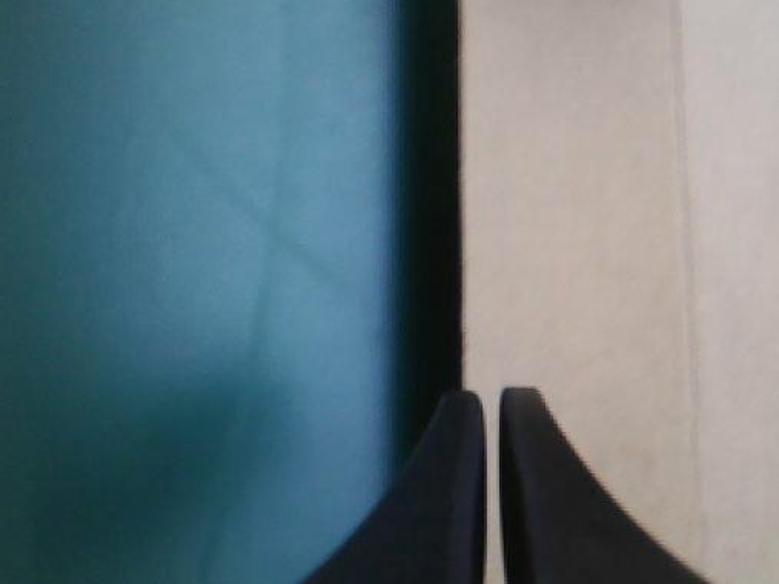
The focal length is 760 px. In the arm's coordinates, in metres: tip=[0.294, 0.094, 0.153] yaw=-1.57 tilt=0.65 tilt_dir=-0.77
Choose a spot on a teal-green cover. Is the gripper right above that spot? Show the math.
Teal-green cover: at (212, 106)
Spot straight below the gripper: (328, 396)
Error right in the image ~ -0.029 m
Error up in the image ~ 0.075 m
Image right, in the arm's axes = (cos(yaw), sin(yaw)) = (cos(-1.57), sin(-1.57)) = (0.001, -1.000)
Image up, in the arm's axes = (-sin(yaw), cos(yaw)) = (1.000, 0.001)
Move = error right * image right + error up * image up = -0.029 * (0.001, -1.000) + 0.075 * (1.000, 0.001) = (0.075, 0.029) m
Goal = tip + move = (0.294, 0.094) + (0.075, 0.029) = (0.369, 0.123) m
Length of the move = sqrt(0.075**2 + 0.029**2) = 0.080 m
Lined up (within 0.02 m)? 0.080 >= 0.02, so no
